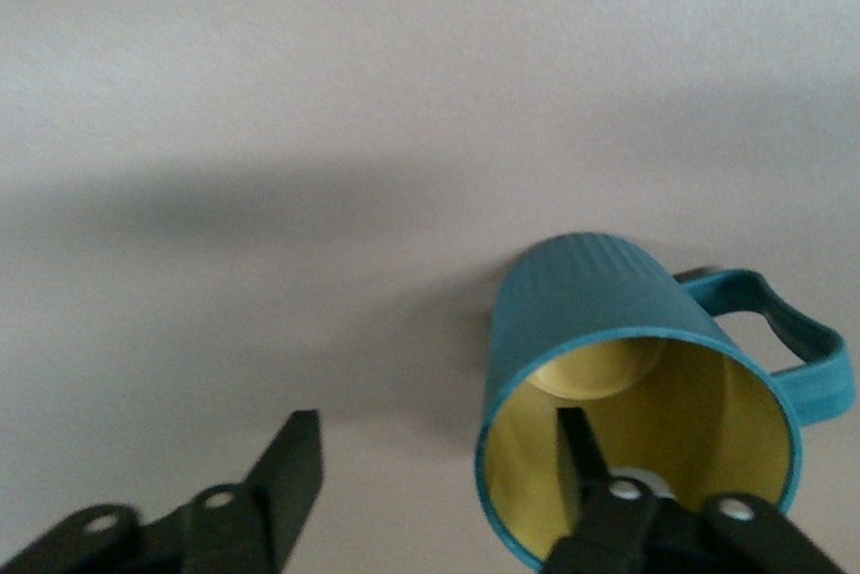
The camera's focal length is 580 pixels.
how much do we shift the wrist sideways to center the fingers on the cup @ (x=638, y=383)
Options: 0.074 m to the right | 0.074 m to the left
0.074 m to the right

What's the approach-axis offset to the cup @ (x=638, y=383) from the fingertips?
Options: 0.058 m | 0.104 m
0.058 m

